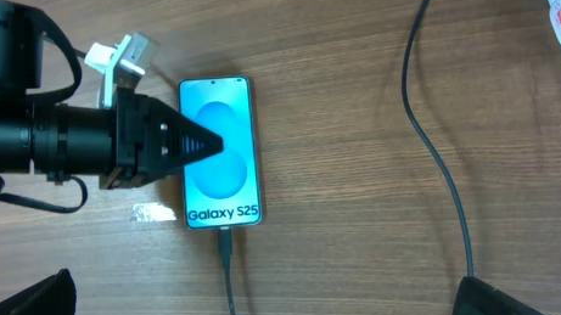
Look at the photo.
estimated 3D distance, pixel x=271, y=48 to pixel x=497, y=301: 347 mm
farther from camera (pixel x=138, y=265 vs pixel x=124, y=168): Pixel x=138, y=265
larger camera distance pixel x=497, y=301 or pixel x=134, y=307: Pixel x=134, y=307
